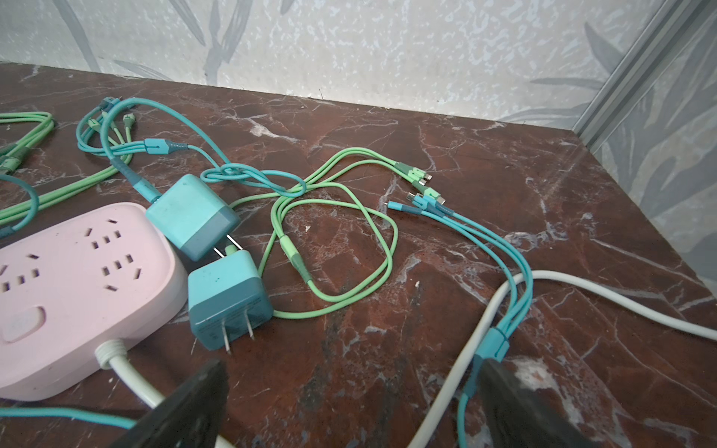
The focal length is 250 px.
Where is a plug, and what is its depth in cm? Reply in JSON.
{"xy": [230, 307], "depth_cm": 14.0}
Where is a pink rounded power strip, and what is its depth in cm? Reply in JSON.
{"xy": [93, 279], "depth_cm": 15.1}
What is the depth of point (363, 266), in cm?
20.3
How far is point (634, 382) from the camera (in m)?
0.162
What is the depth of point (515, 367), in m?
0.163
